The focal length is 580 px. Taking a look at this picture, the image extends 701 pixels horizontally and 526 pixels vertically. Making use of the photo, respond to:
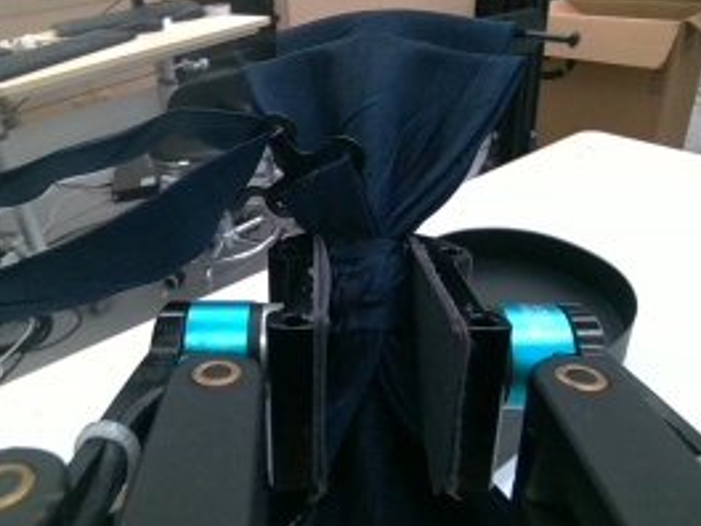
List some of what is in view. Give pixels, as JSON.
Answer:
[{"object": "strap", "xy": [11, 259]}, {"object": "bunched cloth", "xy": [383, 112]}]

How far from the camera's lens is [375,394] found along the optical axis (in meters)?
0.10

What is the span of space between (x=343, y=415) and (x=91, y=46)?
59.61 inches

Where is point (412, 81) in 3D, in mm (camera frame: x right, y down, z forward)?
(12, -36, 115)

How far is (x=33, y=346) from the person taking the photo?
1.48 m

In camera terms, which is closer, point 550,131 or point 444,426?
point 444,426

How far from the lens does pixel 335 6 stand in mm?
2949

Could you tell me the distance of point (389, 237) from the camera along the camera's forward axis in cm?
10.3

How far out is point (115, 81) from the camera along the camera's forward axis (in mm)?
1794

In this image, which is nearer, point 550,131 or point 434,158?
point 434,158

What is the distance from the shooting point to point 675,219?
517mm

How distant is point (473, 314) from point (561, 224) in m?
0.47

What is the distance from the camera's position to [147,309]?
159.8 cm

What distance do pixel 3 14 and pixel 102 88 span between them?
0.67 metres

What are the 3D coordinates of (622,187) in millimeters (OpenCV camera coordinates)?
(275, -77, 606)

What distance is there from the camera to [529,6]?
137.9cm

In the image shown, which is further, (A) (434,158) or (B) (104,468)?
(A) (434,158)

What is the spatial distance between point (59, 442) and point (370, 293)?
314mm
